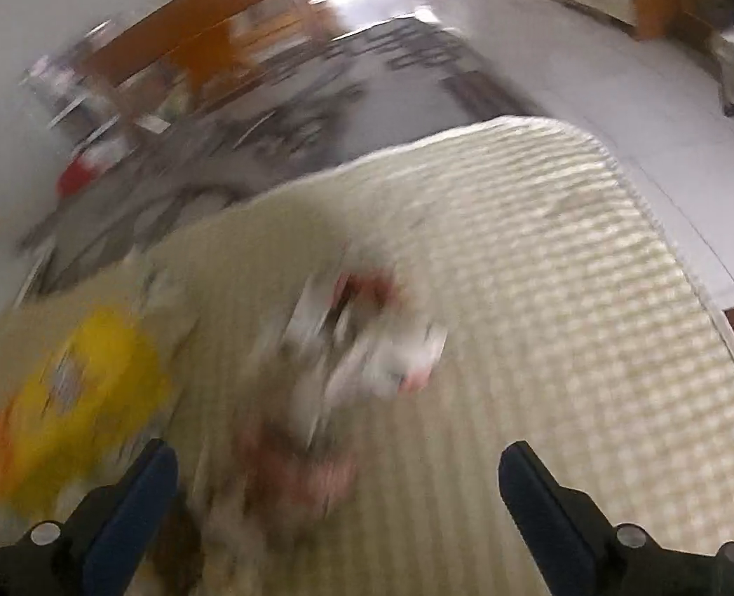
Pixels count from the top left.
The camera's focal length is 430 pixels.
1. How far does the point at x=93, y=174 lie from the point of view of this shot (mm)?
Roughly 913 mm from the viewpoint.
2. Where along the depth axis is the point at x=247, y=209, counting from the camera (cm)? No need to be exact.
I'd estimate 36 cm.
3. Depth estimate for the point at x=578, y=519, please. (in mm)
Around 71 mm.
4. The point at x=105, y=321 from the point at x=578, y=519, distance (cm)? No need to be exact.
Around 22 cm, point to point.
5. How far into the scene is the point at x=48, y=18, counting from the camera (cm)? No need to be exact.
The point at x=48, y=18 sits about 92 cm away.
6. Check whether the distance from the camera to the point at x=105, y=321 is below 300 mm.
Yes.
